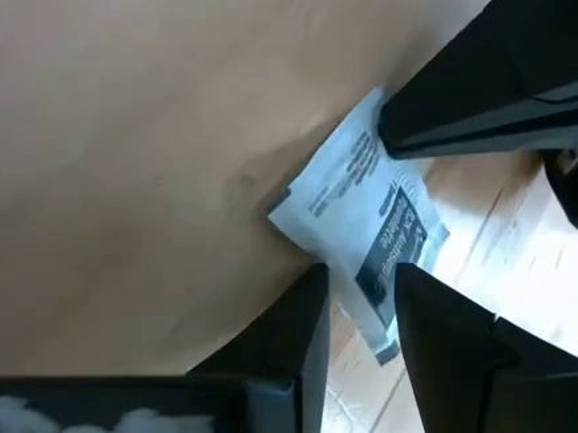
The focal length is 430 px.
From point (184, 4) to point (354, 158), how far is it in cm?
4.6

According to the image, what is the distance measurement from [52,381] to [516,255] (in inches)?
6.54

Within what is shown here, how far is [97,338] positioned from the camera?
6.7cm

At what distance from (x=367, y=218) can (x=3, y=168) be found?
6.9cm

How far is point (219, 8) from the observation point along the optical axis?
0.070m

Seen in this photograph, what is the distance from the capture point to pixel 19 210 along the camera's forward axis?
5.8 centimetres

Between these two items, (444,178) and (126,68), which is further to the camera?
(444,178)

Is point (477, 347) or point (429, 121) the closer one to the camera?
point (477, 347)

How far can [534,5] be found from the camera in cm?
8.4

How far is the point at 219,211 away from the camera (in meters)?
0.077

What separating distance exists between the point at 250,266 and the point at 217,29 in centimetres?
4.1

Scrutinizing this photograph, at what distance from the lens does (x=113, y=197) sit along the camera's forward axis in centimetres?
6.5

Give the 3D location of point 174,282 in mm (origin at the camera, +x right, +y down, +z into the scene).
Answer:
(-19, 11, 74)

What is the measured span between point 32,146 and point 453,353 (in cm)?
6.8

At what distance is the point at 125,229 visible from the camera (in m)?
0.067

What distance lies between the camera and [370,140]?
9.8cm

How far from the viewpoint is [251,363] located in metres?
0.061

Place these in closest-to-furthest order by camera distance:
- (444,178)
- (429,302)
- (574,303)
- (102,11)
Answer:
(102,11) < (429,302) < (444,178) < (574,303)

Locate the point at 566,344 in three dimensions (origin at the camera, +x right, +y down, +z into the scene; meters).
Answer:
(0.156, 0.072, 0.228)

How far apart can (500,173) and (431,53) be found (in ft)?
0.189

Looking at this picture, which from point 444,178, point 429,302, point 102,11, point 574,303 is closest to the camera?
point 102,11

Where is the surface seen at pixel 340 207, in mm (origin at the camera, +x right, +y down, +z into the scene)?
(11, -2, 94)

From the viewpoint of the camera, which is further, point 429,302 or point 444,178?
point 444,178
